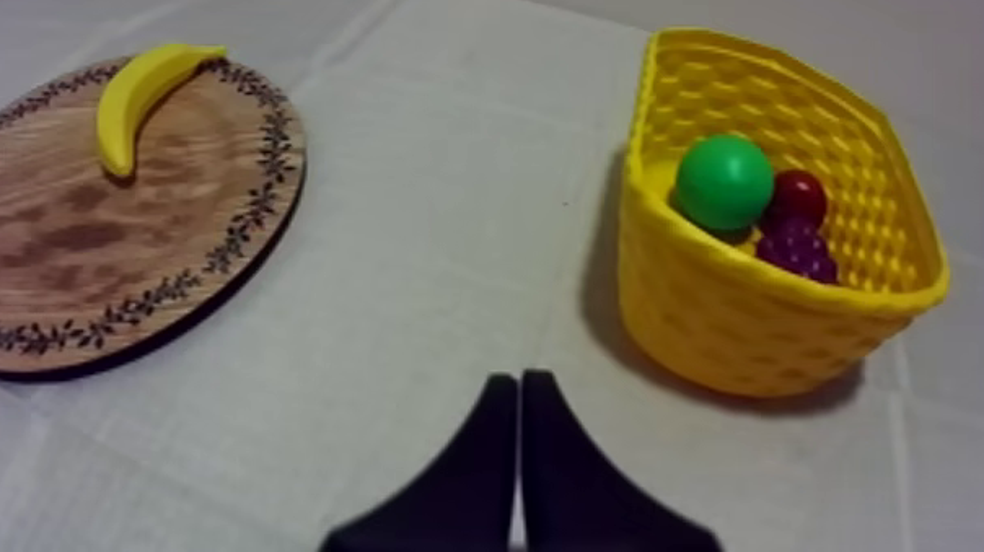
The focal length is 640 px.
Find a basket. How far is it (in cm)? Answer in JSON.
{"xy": [751, 329], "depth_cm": 27.1}
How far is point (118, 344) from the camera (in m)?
0.263
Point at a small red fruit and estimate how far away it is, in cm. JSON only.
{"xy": [797, 199], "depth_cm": 39.7}
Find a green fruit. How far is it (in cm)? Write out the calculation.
Location: (725, 171)
Opposite edges: (676, 183), (773, 183)
Span in the image = 773 - 676 = 97 px
Actual span ~ 6.2 cm
Depth = focal length * actual span / span in the image = 640 * 6.2 / 97 = 40.9 cm
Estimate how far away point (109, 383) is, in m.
0.258
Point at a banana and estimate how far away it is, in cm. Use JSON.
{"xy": [152, 74], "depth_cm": 38.4}
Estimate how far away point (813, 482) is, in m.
0.294
